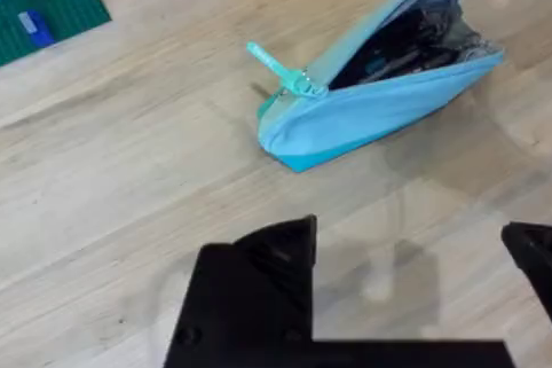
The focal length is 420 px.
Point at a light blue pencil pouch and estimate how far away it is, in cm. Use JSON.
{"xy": [363, 92], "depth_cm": 33.4}
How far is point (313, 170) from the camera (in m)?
0.41
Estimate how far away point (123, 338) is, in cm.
36.6
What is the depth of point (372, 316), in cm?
39.5
